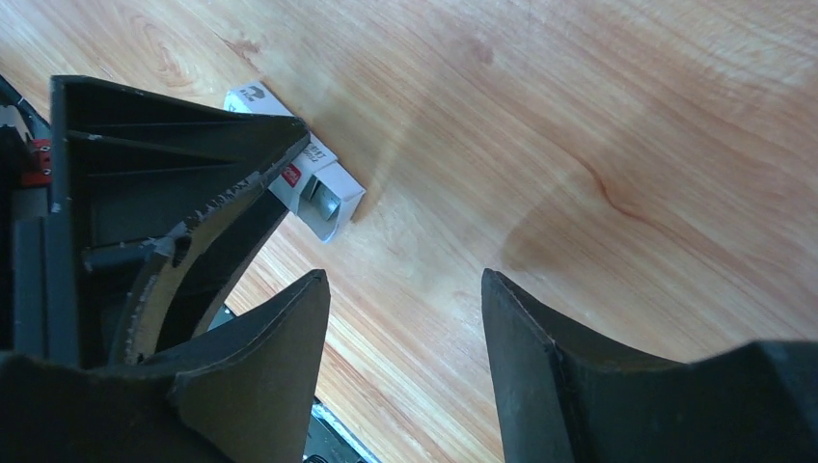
Relative to the end effector, the small white box seen at (x=316, y=188) falls on the left.
The remaining forward travel before the fingers are even with the small white box seen at (x=316, y=188) is 4.1 centimeters.
